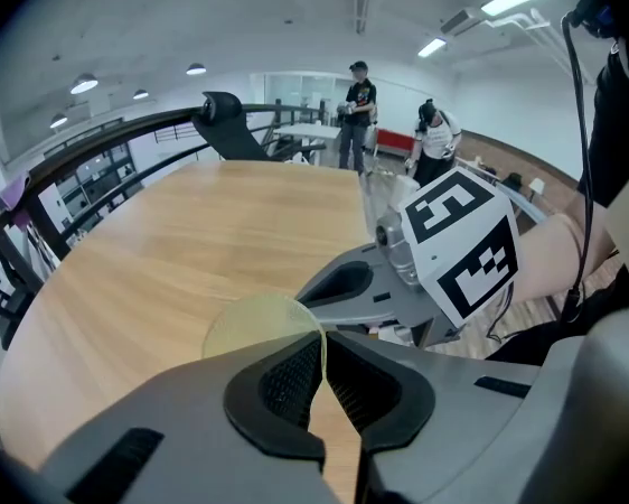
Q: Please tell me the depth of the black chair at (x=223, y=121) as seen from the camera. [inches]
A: 28.3 in from the camera.
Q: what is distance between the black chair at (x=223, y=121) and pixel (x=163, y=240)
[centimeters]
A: roughly 82.7 cm
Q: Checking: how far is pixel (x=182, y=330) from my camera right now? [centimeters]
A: The depth is 18.0 cm.
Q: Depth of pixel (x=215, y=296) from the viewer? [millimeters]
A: Estimated at 224 mm.
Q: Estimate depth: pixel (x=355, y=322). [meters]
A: About 0.121 m.
